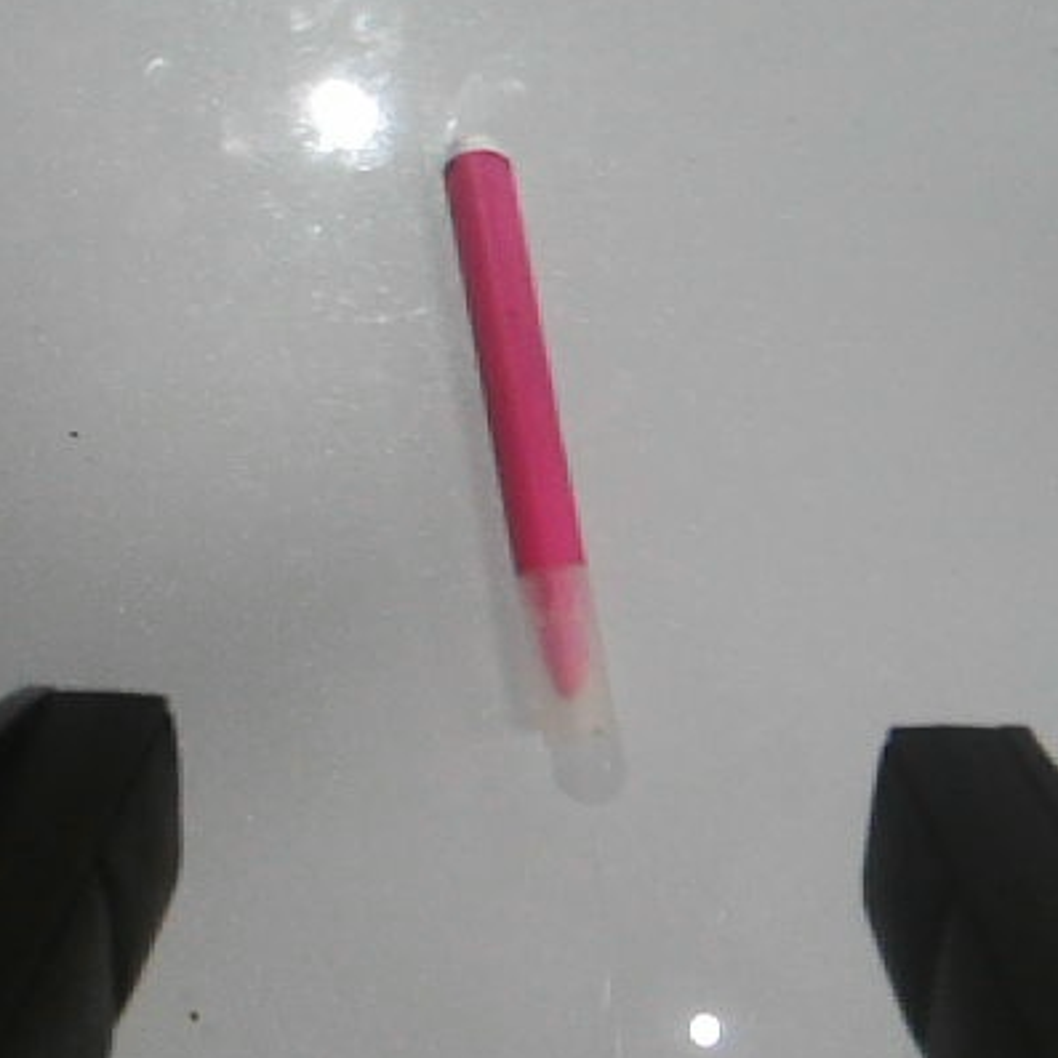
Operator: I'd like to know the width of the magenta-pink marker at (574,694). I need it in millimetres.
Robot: 15 millimetres
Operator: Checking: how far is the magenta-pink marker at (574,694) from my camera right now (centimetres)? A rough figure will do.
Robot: 28 centimetres
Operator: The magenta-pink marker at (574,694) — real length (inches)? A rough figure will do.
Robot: 5 inches
